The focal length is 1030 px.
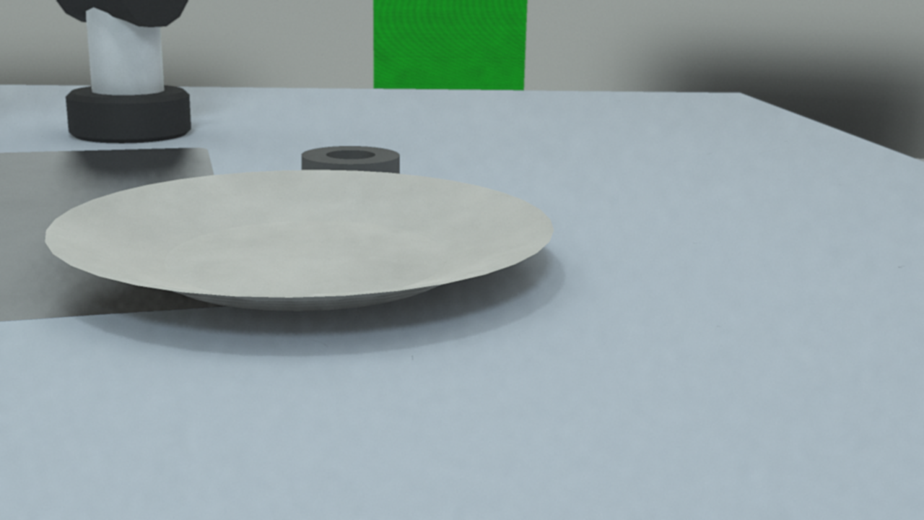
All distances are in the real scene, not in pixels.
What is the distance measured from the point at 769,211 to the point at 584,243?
14.7 cm

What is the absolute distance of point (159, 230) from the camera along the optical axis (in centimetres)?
51.6

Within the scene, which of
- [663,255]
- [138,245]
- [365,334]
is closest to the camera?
[365,334]

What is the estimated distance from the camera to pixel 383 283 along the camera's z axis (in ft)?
1.50

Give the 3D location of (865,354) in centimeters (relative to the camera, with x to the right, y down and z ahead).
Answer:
(15.6, 3.6, 39.8)

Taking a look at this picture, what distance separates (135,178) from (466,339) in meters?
0.35

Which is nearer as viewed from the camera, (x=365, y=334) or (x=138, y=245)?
(x=365, y=334)

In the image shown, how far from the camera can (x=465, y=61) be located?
3.69 meters

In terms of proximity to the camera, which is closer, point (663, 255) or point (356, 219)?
point (663, 255)

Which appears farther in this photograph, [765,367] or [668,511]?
[765,367]

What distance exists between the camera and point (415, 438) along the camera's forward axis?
32.1 centimetres

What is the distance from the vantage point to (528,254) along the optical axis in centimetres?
44.1

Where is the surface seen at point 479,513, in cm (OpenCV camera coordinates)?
(0.5, 6.8, 27.8)

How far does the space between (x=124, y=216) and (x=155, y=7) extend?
0.32m

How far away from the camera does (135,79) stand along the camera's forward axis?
796mm

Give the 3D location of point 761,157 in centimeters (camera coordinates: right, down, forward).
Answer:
(23.1, -7.9, 79.6)

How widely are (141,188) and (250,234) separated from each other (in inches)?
2.67

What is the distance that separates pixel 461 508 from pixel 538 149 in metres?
0.55

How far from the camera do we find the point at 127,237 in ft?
1.62

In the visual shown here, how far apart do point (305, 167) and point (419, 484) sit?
389 millimetres

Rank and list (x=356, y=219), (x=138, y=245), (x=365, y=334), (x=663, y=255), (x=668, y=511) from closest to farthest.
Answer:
(x=668, y=511) → (x=365, y=334) → (x=138, y=245) → (x=663, y=255) → (x=356, y=219)

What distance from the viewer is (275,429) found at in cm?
32.4

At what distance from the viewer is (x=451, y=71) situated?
3.69 m
